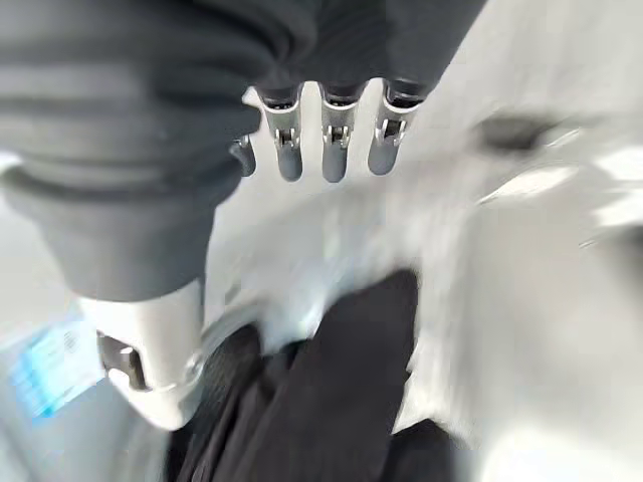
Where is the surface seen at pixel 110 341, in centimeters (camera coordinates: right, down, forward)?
(-4.1, 1.8, 6.7)

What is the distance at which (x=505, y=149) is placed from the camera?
1.869ft

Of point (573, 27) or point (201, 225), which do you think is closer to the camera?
point (201, 225)

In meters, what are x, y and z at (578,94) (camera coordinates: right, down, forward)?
(0.430, -0.253, 0.497)

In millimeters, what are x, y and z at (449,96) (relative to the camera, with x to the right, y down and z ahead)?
(266, -293, 589)

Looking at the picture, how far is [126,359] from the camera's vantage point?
6.7 centimetres

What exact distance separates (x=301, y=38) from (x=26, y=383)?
1.060ft

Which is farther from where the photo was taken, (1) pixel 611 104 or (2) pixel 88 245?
(1) pixel 611 104

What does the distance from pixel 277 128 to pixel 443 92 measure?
0.579m

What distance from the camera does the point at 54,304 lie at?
258 millimetres

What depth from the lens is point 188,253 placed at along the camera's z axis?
0.200ft

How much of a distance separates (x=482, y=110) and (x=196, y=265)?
26.09 inches

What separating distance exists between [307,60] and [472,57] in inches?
24.65

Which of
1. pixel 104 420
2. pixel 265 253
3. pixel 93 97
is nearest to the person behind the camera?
pixel 93 97

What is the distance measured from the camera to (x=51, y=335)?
0.851 feet

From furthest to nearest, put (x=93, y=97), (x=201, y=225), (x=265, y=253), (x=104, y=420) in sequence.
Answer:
(x=265, y=253) > (x=104, y=420) > (x=201, y=225) > (x=93, y=97)

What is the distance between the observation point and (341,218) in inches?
24.19

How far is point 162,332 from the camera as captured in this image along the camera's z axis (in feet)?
0.216

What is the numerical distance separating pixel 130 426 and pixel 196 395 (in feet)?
1.056

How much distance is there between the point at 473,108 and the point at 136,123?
67.3 centimetres

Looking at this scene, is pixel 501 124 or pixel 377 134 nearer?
pixel 377 134

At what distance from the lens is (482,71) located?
1.799 feet

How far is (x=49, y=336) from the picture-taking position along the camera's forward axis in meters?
0.258
